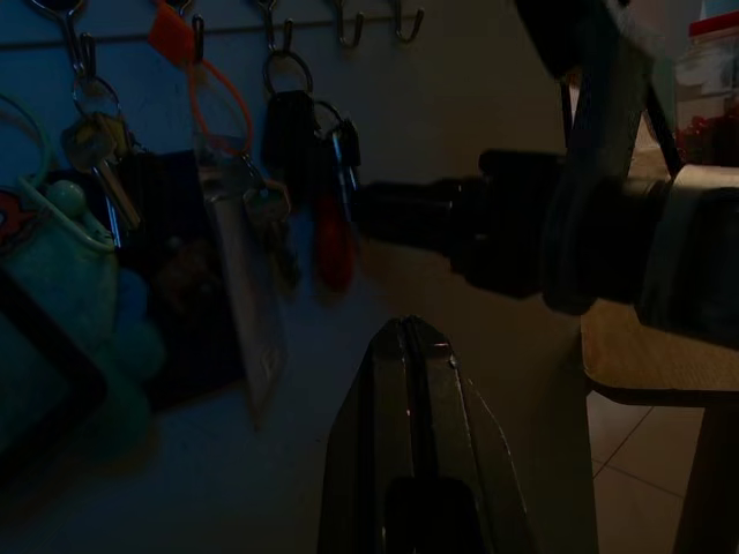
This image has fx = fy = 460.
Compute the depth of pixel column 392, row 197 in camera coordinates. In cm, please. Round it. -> 22 centimeters from the camera.
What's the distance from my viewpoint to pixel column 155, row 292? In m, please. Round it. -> Roughly 0.17 meters.
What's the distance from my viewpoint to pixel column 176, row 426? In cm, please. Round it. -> That's 19 centimeters.
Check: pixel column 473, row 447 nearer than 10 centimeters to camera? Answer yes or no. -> Yes
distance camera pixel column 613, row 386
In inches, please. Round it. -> The depth is 14 inches.
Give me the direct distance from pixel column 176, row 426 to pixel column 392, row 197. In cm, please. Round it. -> Roughly 14 centimeters.
